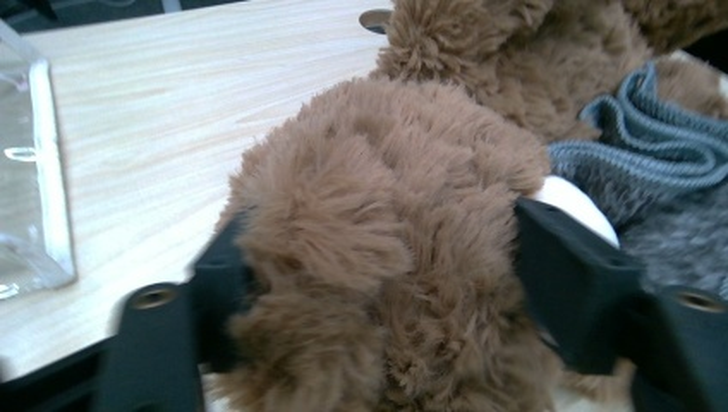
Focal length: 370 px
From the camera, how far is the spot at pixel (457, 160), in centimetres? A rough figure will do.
Estimated at 10cm.

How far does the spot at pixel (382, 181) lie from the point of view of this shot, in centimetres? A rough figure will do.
Its depth is about 9cm.

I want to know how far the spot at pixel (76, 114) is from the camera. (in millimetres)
Around 250mm.

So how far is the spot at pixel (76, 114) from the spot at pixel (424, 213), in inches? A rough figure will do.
About 11in, straight-line.

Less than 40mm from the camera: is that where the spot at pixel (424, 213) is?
No

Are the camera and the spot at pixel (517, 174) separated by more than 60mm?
Yes

